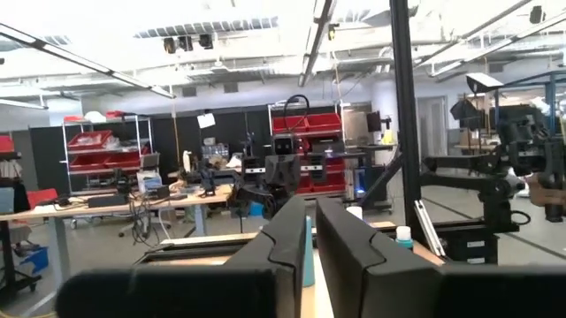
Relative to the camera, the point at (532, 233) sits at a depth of two hundred ninety-seven centimetres.
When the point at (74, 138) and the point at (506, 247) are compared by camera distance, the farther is the point at (74, 138).
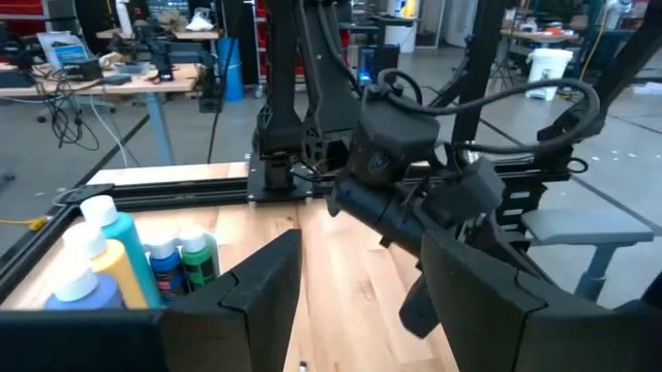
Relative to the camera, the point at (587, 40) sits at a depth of four hundred seventy-two centimetres.
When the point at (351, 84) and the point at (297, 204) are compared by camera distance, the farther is the point at (297, 204).
